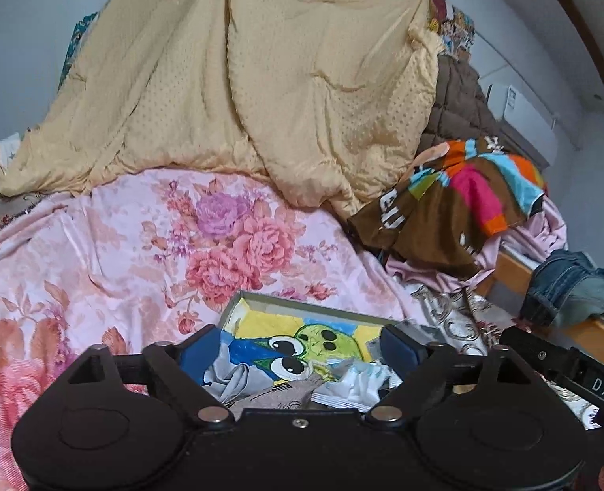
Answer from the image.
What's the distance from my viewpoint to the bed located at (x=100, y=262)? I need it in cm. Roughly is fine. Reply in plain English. The distance from the camera to the bed located at (x=100, y=262) is 40 cm.
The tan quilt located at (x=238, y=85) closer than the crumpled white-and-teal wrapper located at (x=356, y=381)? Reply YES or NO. NO
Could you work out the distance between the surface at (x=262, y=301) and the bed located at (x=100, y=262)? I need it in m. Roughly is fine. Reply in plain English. The straight-line distance between the surface at (x=262, y=301) and the bed located at (x=100, y=262) is 0.28 m.
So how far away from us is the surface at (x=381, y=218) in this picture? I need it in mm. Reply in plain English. The depth of the surface at (x=381, y=218) is 695 mm.
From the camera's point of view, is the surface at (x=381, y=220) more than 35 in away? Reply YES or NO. NO
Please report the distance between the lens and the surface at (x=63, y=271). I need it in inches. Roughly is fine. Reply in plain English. The camera sees the surface at (x=63, y=271) at a depth of 12 in.
